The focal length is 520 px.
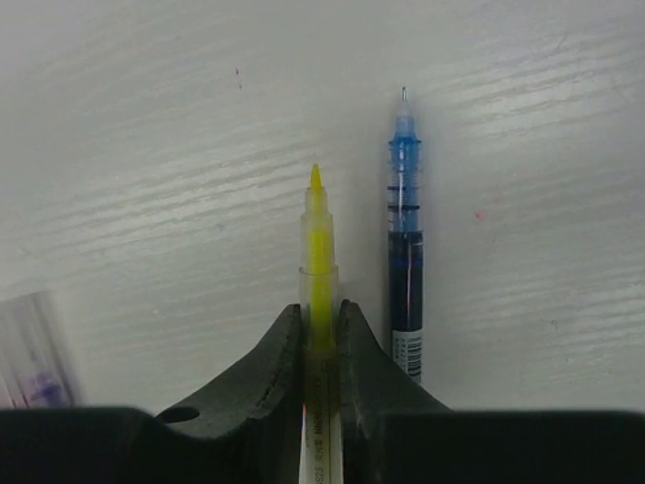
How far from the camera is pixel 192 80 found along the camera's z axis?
149 millimetres

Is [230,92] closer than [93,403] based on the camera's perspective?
Yes

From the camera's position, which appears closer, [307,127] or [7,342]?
[307,127]

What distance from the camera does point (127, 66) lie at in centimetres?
15.1

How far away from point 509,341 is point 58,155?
0.15m

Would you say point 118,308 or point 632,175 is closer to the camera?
point 632,175

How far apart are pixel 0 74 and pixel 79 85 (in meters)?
0.03

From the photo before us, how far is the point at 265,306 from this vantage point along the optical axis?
0.516 ft

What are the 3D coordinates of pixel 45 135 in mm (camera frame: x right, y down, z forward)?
(-84, -32, 159)

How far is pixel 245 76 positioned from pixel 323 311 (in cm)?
6.9

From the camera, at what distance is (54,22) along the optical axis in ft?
0.50

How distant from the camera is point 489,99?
5.45 inches

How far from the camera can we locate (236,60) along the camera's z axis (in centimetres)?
14.7

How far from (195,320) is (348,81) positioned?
0.277 feet

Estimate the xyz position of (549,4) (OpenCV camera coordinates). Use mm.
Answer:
(59, -62, 132)

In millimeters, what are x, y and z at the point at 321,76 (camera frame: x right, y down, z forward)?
(0, -46, 144)

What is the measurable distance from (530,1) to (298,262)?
95 millimetres

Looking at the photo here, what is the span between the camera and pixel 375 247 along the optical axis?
150 millimetres

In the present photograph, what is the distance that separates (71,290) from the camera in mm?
166

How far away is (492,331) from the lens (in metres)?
0.15

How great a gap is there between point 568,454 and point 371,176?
0.388ft
